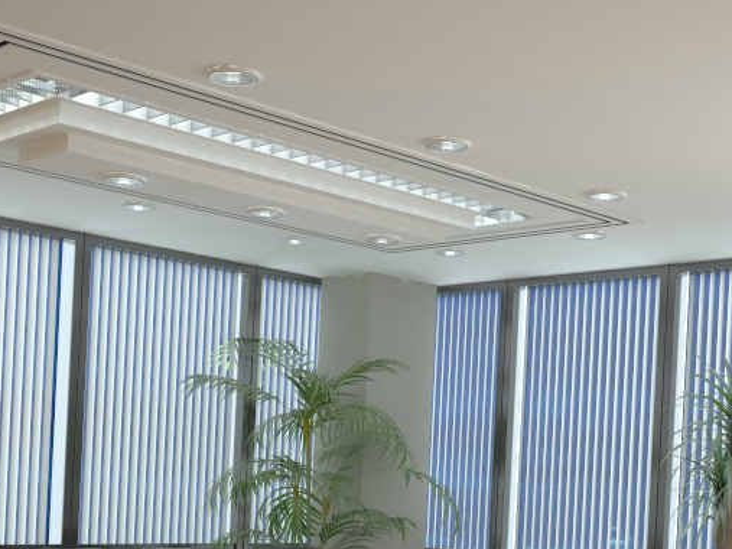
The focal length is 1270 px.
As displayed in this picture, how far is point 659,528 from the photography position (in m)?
9.18

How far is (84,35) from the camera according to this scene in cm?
513

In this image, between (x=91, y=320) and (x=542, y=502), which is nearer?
(x=91, y=320)

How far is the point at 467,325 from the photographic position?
1093 cm

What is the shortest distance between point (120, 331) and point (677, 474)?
14.1ft

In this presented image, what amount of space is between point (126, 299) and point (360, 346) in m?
1.96

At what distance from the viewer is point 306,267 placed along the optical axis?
1047 centimetres

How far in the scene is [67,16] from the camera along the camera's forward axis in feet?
16.2

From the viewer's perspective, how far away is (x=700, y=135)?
6.07 m

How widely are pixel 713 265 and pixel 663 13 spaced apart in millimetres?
4915

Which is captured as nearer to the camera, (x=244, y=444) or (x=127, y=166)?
(x=127, y=166)

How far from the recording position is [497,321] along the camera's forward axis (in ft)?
35.4

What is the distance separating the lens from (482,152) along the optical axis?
658 cm

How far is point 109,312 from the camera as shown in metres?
9.66

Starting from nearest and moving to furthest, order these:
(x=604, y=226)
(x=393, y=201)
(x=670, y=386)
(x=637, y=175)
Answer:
(x=637, y=175) < (x=393, y=201) < (x=604, y=226) < (x=670, y=386)

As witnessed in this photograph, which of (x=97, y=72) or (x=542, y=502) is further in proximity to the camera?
(x=542, y=502)

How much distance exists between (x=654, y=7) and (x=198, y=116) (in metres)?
2.41

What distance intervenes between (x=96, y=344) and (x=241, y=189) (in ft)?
10.1

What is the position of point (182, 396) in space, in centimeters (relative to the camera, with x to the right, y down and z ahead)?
(-145, 96, 1001)

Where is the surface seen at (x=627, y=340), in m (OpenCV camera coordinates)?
(2.00, 0.51, 9.79)

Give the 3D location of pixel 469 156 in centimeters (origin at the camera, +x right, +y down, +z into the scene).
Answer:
(53, -59, 668)

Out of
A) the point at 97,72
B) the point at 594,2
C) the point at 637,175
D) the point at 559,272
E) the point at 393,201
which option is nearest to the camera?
the point at 594,2

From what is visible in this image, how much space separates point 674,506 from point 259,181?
425 centimetres
